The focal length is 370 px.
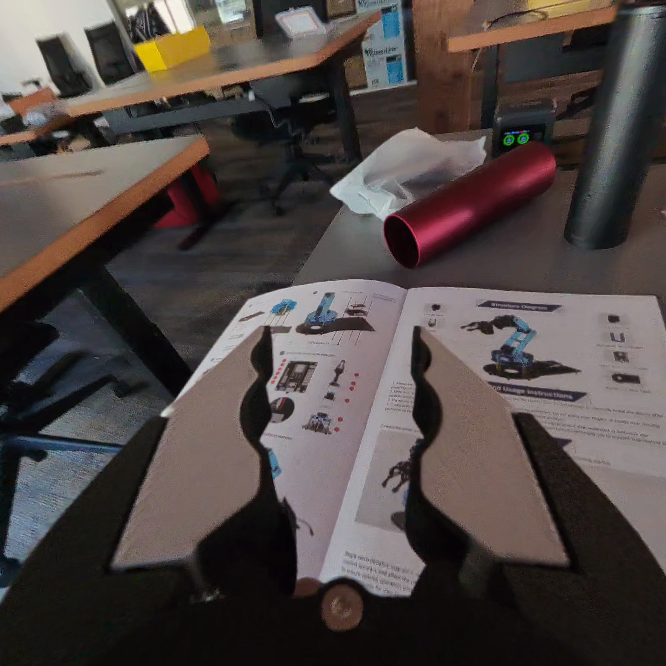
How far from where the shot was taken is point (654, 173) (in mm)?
434

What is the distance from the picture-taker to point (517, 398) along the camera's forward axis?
10.44 inches

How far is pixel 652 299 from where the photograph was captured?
0.997 ft

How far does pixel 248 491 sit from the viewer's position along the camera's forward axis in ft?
0.230

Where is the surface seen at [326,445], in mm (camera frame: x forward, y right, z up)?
(268, -5, -84)

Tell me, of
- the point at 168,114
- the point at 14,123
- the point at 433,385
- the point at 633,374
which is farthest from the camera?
the point at 14,123

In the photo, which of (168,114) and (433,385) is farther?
(168,114)

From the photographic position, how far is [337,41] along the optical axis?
4.333 ft

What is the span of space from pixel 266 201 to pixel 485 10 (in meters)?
1.523

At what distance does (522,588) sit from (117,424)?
1576 millimetres

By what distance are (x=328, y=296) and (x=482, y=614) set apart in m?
0.351

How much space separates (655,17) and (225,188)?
2.794 metres

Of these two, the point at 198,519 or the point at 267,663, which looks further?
the point at 198,519

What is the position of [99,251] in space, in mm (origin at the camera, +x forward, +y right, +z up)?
(675, -399, 134)

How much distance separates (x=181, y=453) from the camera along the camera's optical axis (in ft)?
0.261

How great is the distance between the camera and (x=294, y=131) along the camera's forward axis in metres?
1.960

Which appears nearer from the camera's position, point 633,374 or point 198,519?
point 198,519

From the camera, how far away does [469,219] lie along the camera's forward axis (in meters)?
0.399

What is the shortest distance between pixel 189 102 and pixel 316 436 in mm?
1732

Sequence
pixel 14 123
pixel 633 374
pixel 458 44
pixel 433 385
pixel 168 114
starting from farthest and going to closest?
1. pixel 14 123
2. pixel 168 114
3. pixel 458 44
4. pixel 633 374
5. pixel 433 385

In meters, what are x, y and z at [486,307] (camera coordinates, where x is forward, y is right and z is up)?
(0.339, 0.141, 0.021)

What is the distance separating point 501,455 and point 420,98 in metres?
2.765

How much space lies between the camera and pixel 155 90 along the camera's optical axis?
1.468 metres
